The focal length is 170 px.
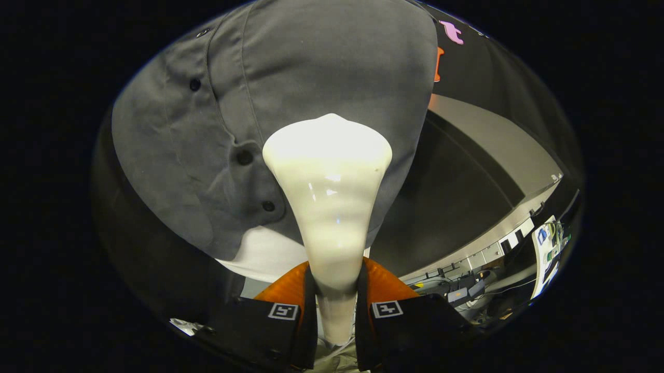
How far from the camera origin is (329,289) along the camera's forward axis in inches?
3.70

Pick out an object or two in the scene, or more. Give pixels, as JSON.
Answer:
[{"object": "grey shirt", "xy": [290, 103]}, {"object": "cream steamer", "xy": [329, 197]}]

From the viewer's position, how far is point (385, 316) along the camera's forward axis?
5.2 centimetres
